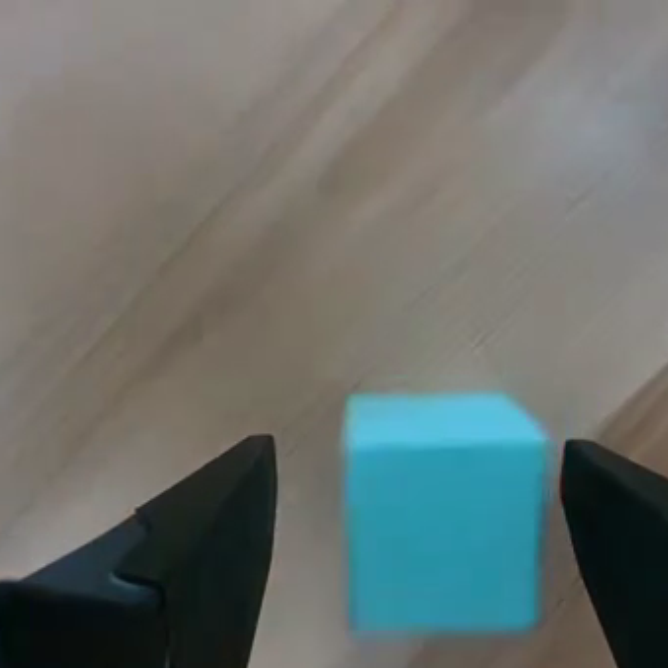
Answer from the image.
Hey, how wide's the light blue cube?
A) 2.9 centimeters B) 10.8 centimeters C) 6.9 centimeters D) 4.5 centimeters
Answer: A)
